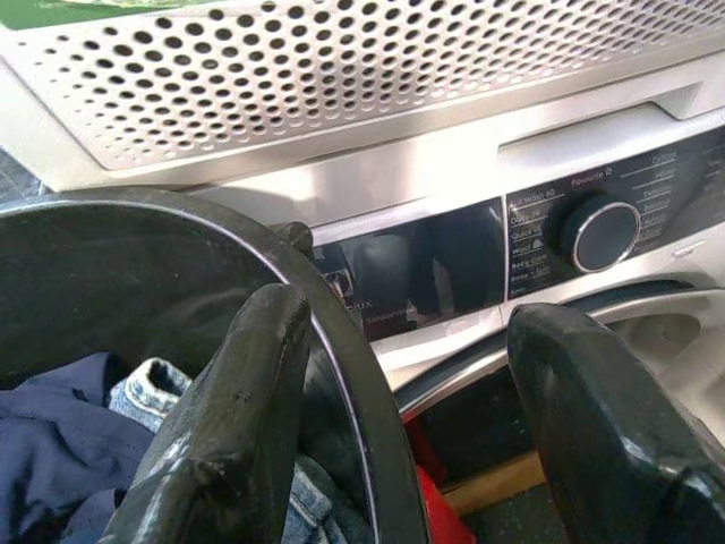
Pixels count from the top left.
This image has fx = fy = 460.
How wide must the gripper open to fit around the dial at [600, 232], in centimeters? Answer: 5.1
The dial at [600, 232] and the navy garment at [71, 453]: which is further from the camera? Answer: dial
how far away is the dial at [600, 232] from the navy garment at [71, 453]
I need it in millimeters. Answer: 314
